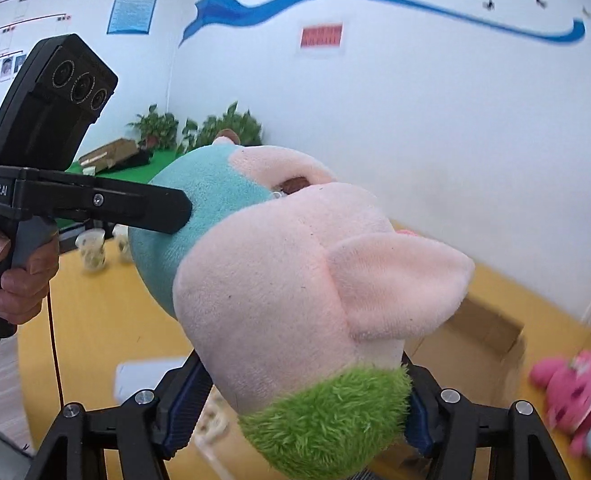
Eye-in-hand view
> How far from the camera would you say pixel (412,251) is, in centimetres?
8.2
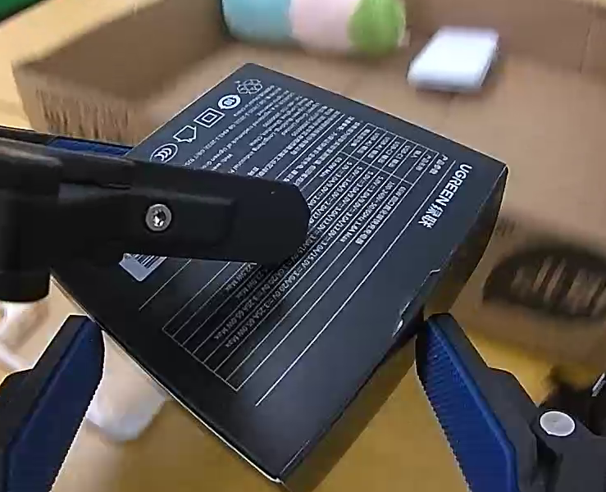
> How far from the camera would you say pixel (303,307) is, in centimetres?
11.8
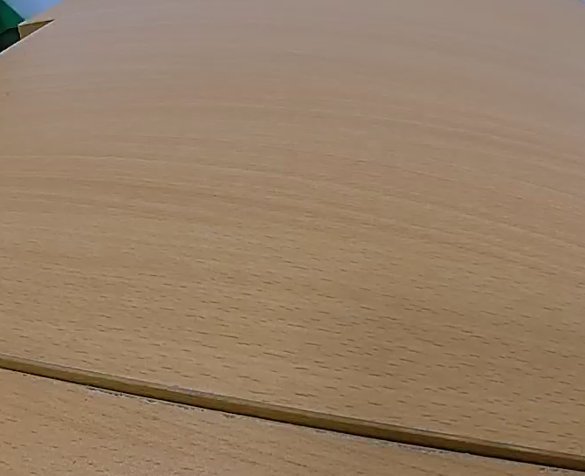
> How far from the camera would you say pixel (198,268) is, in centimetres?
17.4
